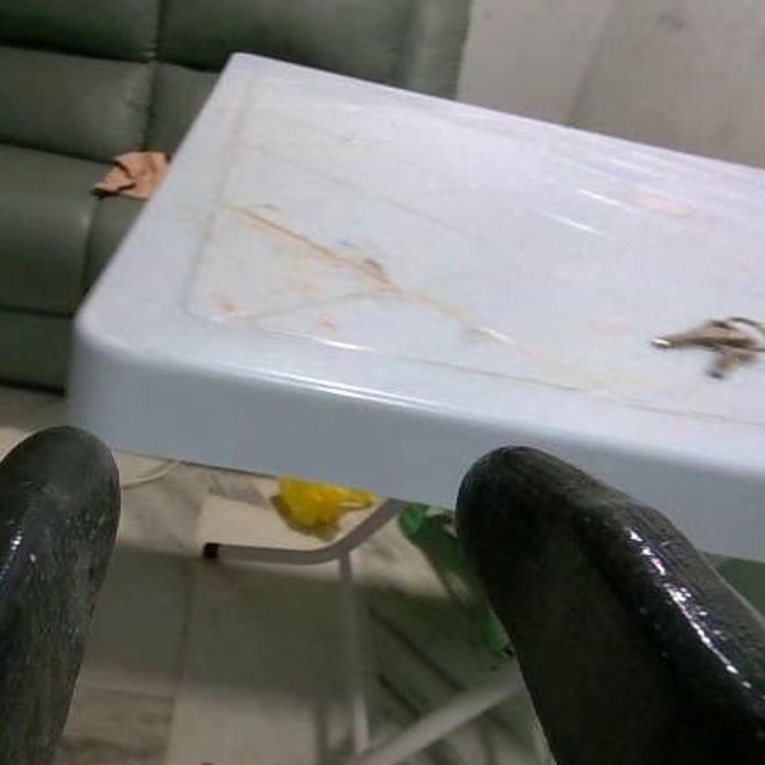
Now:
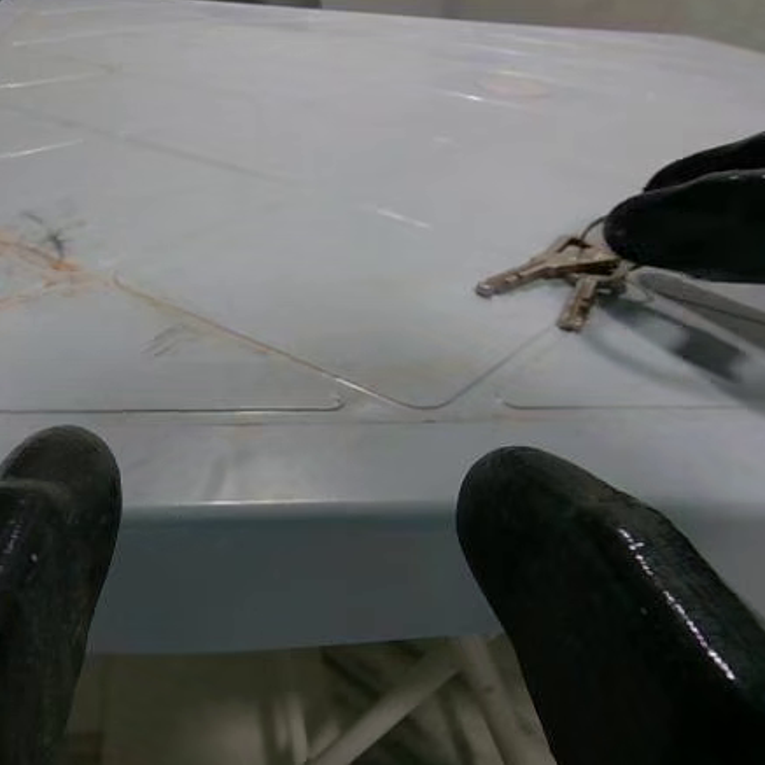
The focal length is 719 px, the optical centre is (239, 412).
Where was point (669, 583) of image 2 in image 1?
on the gripper
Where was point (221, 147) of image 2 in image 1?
[452, 218]
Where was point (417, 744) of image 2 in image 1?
out of view
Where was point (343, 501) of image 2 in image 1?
[599, 433]
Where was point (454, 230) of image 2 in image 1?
[633, 303]
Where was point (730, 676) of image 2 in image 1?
on the gripper
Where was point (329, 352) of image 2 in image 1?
[569, 361]
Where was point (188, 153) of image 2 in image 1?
[430, 218]
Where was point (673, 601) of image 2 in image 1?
on the gripper
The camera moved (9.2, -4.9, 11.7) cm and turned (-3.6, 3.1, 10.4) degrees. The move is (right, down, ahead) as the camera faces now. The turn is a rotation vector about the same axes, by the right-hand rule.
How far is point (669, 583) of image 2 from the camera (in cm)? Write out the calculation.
In image 1: it moves with the camera, so can't triangulate
Depth ≈ 6.5 cm
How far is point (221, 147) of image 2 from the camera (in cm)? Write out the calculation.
In image 1: (452, 218)
Lens distortion: small
Without the rotation = (452, 218) rotated by (3.6, -3.1, -10.4) degrees = (372, 139)
Parallax in x = 372 - 221 = 151 px
Pixels from centre = 372 - 239 = 133 px
Depth = (focal length × move right - pixels from centre × move ahead) / parallax = (719 × 9.2 - 133 × 11.7) / 151 = (6614.8 - 1556.1) / 151 = 5058.7 / 151 = 33.5 cm
